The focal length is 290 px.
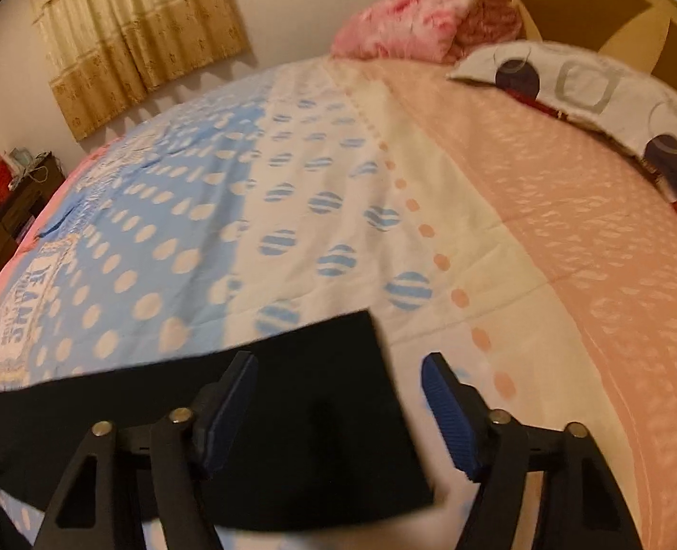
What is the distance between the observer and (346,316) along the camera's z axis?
0.581 feet

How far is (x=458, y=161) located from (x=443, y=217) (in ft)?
0.296

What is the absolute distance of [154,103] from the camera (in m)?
1.480

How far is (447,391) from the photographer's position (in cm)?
8.5

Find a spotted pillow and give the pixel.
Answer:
[621, 99]

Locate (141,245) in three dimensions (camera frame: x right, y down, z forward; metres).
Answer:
(-0.226, -0.035, 0.280)

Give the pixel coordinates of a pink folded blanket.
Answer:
(425, 14)

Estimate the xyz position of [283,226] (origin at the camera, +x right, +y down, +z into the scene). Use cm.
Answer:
(-4.7, -4.2, 24.6)

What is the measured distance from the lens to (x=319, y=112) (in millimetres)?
404

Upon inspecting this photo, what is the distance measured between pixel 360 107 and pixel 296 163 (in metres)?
0.161

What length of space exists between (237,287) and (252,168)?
183 millimetres

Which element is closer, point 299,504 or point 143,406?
point 299,504

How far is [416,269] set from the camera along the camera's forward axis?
0.194 m

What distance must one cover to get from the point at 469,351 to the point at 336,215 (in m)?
0.152

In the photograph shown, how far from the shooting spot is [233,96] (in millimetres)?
681

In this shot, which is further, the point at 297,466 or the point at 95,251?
the point at 95,251

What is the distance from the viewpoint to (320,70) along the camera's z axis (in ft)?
2.117

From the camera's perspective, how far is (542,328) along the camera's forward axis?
144mm

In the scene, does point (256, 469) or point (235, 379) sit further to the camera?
point (256, 469)
